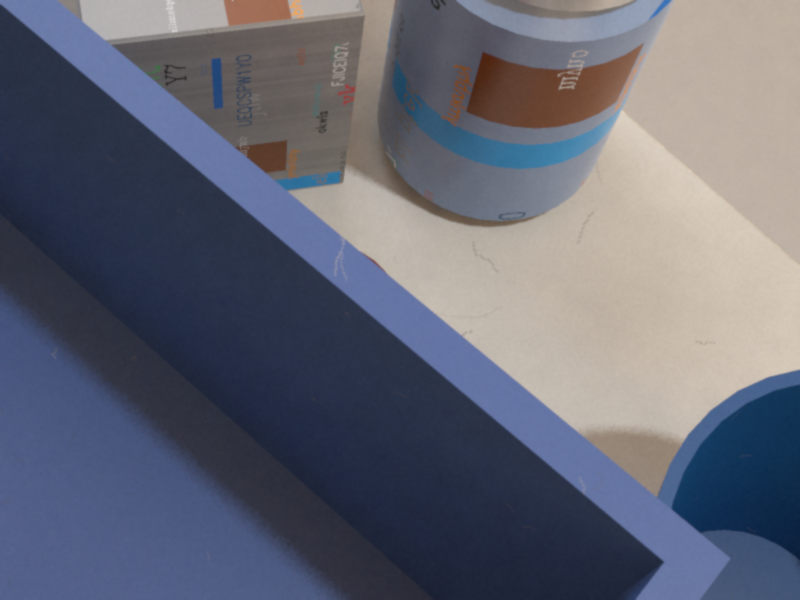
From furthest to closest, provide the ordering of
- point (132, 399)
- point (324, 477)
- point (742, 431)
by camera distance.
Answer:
1. point (132, 399)
2. point (324, 477)
3. point (742, 431)

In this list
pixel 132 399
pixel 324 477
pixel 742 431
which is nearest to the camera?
pixel 742 431

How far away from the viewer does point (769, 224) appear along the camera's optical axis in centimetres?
118.1

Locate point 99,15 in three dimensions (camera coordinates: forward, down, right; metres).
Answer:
(0.270, -0.061, -0.065)

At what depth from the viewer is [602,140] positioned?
324mm

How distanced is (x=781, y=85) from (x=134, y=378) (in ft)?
3.495

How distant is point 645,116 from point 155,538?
996 mm

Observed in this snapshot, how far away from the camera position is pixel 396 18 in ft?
0.997

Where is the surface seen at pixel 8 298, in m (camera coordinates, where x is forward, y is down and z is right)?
(0.319, 0.000, -0.100)

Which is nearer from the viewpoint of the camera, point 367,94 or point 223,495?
point 223,495

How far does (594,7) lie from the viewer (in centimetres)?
26.1

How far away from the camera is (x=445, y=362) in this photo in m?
0.197

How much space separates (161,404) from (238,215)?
115mm

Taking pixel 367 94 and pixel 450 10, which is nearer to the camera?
pixel 450 10

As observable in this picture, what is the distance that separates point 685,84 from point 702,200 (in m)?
0.923

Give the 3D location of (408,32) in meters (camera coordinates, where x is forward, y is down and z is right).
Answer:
(0.295, -0.063, 0.002)

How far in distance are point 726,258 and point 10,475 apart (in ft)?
0.652

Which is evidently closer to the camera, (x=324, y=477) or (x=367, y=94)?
(x=324, y=477)

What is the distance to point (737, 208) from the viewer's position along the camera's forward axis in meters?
1.185

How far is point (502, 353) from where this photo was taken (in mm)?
330

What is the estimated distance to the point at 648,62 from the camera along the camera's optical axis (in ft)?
4.085

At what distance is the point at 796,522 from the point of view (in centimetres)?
30.2

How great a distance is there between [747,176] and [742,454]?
0.974 meters
